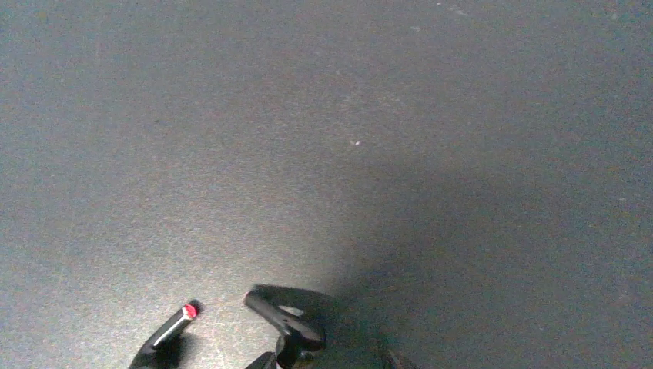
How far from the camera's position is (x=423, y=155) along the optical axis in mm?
113

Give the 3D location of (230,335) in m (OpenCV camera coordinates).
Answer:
(-0.033, 0.053, 0.118)

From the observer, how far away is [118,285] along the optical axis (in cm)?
12.6

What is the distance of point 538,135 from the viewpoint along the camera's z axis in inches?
4.26

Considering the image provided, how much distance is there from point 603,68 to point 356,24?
0.270 ft

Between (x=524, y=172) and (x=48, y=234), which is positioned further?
(x=48, y=234)

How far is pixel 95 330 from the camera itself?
126mm

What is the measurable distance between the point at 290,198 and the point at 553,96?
94 millimetres

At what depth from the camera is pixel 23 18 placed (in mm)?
141

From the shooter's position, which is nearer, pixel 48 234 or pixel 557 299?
pixel 557 299

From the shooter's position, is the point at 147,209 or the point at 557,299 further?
the point at 147,209

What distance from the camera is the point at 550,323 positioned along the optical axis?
0.104m

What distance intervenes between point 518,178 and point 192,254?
116 millimetres

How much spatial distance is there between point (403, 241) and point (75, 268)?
12.6 centimetres

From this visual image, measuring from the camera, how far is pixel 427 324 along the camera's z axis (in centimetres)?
10.9

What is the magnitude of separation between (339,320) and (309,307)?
0.011 meters

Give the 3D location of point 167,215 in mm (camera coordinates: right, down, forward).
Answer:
(-58, 11, 125)

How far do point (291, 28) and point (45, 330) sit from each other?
0.494ft

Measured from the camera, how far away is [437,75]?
114mm

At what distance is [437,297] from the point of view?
109mm

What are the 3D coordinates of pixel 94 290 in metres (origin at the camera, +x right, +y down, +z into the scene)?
(-0.088, 0.040, 0.127)
